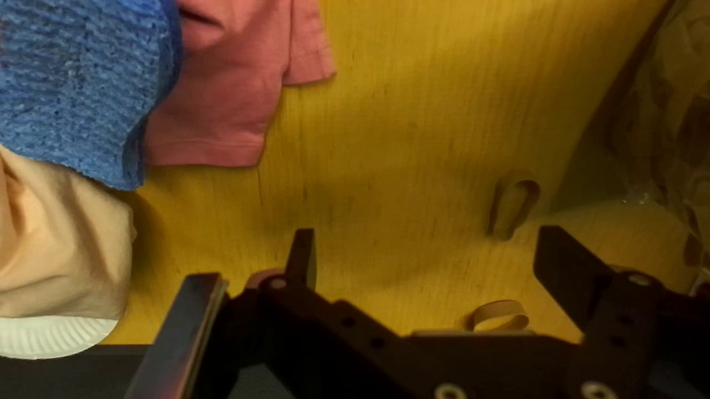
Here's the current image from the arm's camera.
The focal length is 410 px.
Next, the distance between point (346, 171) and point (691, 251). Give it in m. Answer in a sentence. Measured point to point, point (346, 171) and point (691, 251) are 0.266 m apart.
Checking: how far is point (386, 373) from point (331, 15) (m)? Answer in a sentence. Taking depth into account, point (386, 373) and point (331, 15) are 0.198 m apart.
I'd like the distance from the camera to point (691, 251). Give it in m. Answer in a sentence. Judging by eye, point (691, 251) is 0.305 m from the camera.
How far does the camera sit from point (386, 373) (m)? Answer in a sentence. Relative to the camera, point (386, 373) sits at a depth of 0.073 m.
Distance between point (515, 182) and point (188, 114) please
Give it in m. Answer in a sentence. The real-world distance between point (515, 182) and point (188, 114) is approximately 0.203 m.
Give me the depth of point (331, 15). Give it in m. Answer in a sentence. The camera is separated from point (331, 15) by 0.220 m.
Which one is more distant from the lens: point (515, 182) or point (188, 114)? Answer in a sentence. Between point (515, 182) and point (188, 114), the more distant from the lens is point (515, 182).
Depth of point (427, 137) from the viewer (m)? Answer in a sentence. Point (427, 137) is at a depth of 0.256 m.
